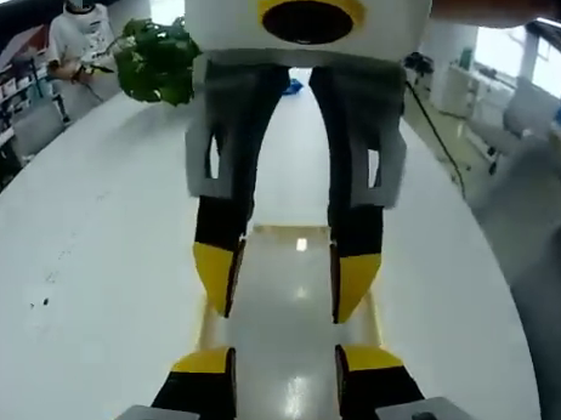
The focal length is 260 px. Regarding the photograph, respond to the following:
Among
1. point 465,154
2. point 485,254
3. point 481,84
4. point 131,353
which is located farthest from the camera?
point 481,84

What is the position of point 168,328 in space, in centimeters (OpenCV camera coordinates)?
(-10.7, 11.0, 20.8)

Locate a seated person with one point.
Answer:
(80, 27)

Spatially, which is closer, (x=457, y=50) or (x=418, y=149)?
(x=418, y=149)

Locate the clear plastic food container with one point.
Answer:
(289, 348)

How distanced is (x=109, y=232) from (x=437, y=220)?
45.8 centimetres

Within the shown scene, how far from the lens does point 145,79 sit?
1.629ft

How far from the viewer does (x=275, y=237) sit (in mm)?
294

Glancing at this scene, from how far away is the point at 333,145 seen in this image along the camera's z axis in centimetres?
11.4

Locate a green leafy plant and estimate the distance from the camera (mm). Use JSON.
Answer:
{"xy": [158, 57], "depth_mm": 457}

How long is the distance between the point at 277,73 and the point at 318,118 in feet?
1.611

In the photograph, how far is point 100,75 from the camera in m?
0.899

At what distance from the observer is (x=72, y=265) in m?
0.259

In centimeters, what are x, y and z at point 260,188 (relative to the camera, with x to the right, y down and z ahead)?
(-2.8, -3.0, 36.3)

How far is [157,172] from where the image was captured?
1.338ft

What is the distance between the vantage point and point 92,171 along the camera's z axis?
1.436ft

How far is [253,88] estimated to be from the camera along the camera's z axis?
3.79 inches

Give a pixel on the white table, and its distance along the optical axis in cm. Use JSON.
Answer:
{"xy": [95, 288], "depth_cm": 23.5}

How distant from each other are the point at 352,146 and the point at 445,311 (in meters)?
0.218

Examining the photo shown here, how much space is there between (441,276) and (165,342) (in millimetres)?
297

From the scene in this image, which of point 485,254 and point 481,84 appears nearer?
point 485,254
